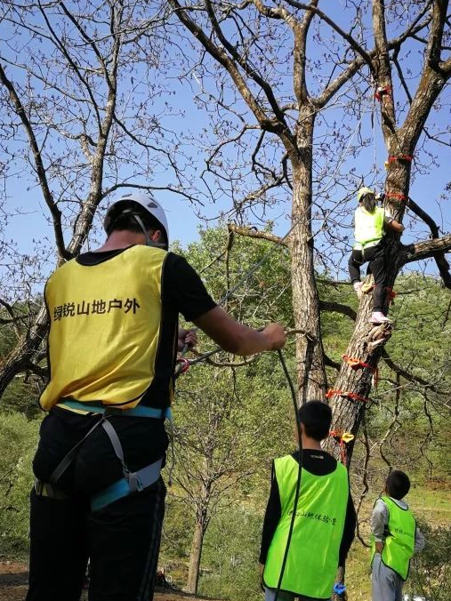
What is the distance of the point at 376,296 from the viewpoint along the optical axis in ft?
19.1

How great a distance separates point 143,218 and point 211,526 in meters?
18.3

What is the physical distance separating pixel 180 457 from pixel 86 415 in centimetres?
1314

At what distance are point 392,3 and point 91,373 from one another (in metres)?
7.07

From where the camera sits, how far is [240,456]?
17021 mm

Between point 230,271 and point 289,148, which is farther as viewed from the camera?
point 230,271

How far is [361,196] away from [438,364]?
328 cm

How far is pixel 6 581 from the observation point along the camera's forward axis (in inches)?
396

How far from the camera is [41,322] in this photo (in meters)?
7.47

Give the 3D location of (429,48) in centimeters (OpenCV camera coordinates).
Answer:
(208, -258, 614)

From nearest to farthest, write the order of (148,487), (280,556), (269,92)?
(148,487) < (280,556) < (269,92)

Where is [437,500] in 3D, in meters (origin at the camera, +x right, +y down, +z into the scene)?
(10.61, 10.01, 29.05)

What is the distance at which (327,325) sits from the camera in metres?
14.4

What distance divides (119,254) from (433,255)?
4866 millimetres

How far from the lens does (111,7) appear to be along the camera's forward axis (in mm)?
8076

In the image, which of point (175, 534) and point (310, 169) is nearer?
point (310, 169)

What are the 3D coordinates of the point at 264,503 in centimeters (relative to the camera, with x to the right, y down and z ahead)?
(121, 631, 1820)

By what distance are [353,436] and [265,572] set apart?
2.30 m

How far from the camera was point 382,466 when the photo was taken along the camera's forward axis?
845 inches

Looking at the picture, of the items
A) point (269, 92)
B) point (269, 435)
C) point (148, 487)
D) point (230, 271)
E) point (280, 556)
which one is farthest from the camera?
point (269, 435)

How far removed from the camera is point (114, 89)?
8.19 meters

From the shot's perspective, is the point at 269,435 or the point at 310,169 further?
the point at 269,435

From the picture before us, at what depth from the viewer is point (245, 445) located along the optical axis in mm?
17061
